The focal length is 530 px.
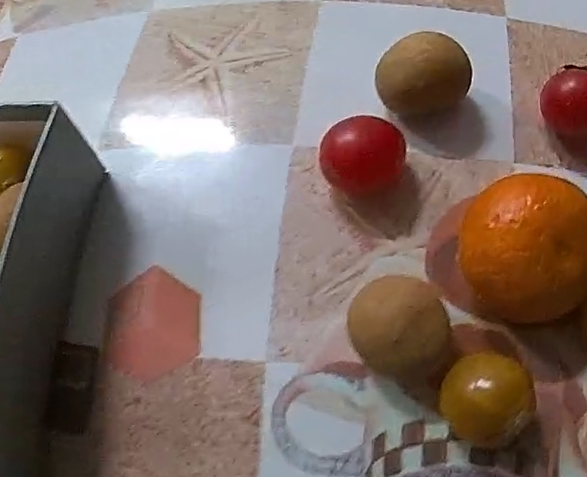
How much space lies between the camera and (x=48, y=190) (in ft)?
0.436

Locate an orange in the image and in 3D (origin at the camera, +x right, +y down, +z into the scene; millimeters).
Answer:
[530,246], at (51, 1, 106)

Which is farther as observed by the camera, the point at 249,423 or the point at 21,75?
the point at 21,75

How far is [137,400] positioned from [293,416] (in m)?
0.044

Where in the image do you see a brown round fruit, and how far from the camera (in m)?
(400, 323), 0.114 m

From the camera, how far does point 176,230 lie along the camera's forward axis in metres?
0.153

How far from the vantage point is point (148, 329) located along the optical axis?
14.3cm

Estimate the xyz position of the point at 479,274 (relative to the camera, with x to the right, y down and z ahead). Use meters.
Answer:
(0.042, 0.008, 0.114)

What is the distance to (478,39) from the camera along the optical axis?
0.547 ft

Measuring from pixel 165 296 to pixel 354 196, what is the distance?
0.195ft

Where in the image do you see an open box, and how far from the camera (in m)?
(66, 243), 0.146 m

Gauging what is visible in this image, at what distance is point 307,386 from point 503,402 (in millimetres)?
50

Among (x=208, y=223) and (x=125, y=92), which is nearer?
(x=208, y=223)

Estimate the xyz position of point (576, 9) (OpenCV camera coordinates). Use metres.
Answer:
(0.100, -0.094, 0.170)

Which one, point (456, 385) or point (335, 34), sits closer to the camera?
point (456, 385)

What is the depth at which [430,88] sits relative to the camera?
5.54 inches

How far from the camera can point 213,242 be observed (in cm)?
15.0

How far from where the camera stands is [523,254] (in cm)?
10.7

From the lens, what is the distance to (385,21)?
17.3cm

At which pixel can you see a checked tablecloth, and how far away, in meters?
(207, 243), 0.150 meters

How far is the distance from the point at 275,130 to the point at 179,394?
0.266 ft
